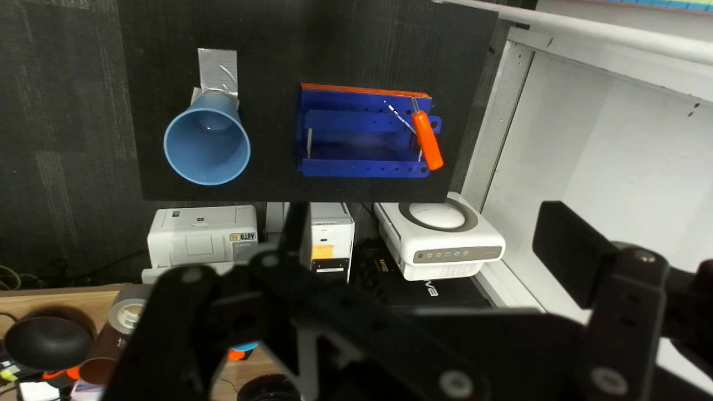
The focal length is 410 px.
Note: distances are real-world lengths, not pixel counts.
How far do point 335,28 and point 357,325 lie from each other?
1.679ft

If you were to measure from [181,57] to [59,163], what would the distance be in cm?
117.7

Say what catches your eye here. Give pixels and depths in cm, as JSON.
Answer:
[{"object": "white appliance", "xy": [445, 245], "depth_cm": 145.7}]

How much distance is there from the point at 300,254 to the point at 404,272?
1.412 m

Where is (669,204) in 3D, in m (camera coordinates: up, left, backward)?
(-0.007, -0.871, -1.145)

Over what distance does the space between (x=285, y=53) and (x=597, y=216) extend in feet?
4.179

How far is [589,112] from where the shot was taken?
1.416 m

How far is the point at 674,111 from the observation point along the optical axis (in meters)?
1.115

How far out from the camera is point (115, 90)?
1.320m

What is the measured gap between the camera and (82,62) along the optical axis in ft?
4.149

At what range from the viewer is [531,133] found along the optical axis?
171.4 cm

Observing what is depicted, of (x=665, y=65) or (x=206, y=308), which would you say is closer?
(x=206, y=308)

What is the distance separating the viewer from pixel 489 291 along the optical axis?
1601mm

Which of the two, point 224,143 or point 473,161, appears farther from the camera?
point 473,161

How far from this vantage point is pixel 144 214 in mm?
1542

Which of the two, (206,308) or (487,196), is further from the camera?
(487,196)

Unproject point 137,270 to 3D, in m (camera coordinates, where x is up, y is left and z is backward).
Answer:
(-0.277, 0.884, -1.646)

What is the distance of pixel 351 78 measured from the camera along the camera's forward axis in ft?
1.840
